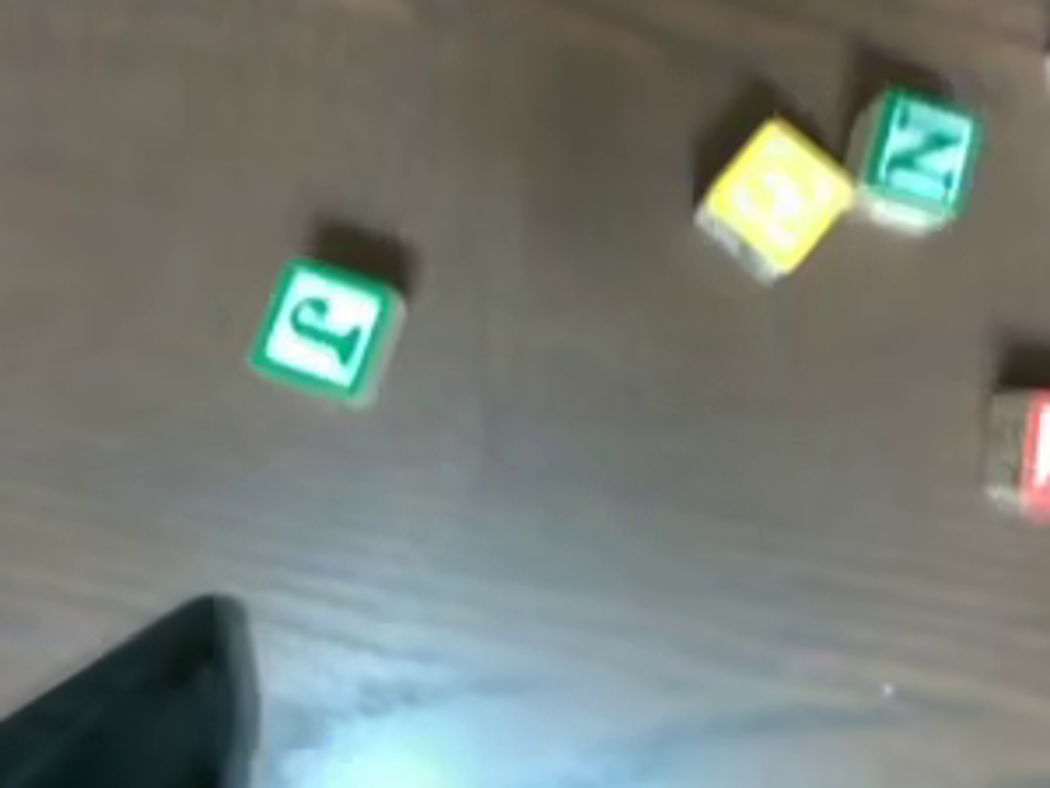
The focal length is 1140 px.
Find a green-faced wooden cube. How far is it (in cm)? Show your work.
Location: (337, 313)
Opposite edges: (269, 311), (389, 351)
Span in the image = √((389 - 269)² + (351 - 311)²) = 126 px
True span ≈ 3.2 cm
Depth = focal length × true span / span in the image = 1140 × 3.2 / 126 = 29.0 cm
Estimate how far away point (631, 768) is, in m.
0.317
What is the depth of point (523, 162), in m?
0.333
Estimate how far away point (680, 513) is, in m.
0.326
